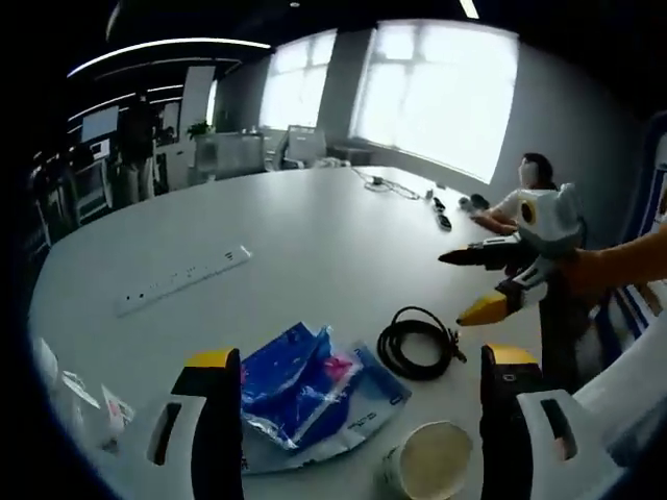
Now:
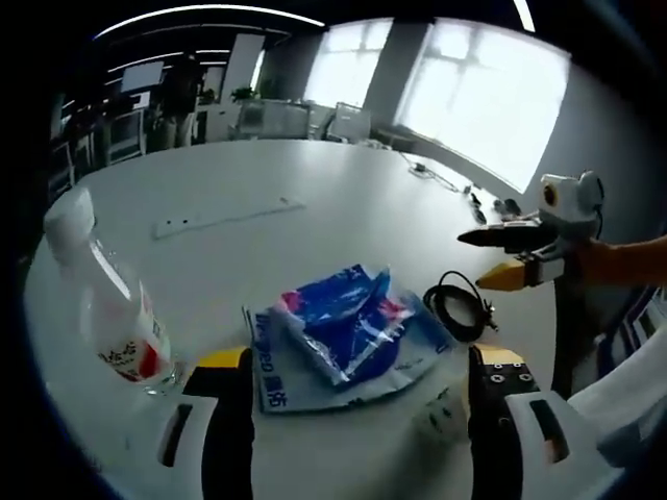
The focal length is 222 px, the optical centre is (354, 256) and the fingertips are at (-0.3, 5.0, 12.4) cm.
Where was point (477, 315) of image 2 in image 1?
[443, 348]
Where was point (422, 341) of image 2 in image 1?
[375, 394]
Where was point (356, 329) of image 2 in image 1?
[300, 397]
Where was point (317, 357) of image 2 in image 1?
[261, 432]
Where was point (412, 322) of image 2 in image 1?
[363, 376]
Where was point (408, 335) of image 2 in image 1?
[358, 391]
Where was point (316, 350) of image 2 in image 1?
[257, 427]
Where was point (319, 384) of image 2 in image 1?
[272, 450]
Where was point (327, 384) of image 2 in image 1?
[279, 450]
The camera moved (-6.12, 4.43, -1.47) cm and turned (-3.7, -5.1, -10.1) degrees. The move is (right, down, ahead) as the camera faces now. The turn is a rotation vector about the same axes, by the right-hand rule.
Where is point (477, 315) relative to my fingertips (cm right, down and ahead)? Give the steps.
In image 1: (443, 348)
Lens distortion: too large to triangulate
Estimated depth ≈ 30.1 cm
Right of the camera ≈ 19.5 cm
Down from the camera ≈ 9.2 cm
Offset = (right, down, depth) - fingertips = (19.5, 9.2, 30.1) - (-0.3, 5.0, 12.4) = (19.8, 4.2, 17.7) cm
Between the fingers? no
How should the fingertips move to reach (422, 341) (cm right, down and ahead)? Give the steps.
In image 1: (375, 394)
Lens distortion: too large to triangulate
Estimated depth ≈ 23.1 cm
Right of the camera ≈ 7.8 cm
Down from the camera ≈ 9.6 cm
Offset = (right, down, depth) - fingertips = (7.8, 9.6, 23.1) - (-0.3, 5.0, 12.4) = (8.1, 4.6, 10.7) cm
Between the fingers? no
